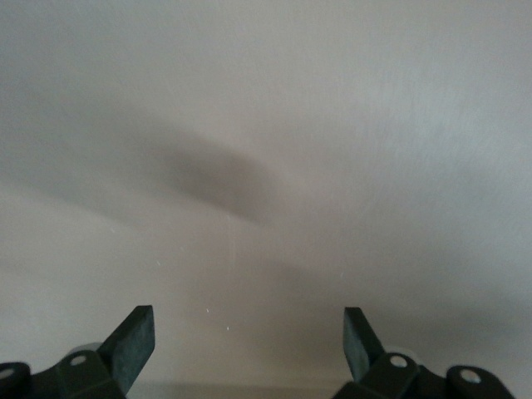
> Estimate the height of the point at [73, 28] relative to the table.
Roughly 0.000 metres
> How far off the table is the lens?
Roughly 0.215 metres
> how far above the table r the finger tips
Roughly 0.089 metres
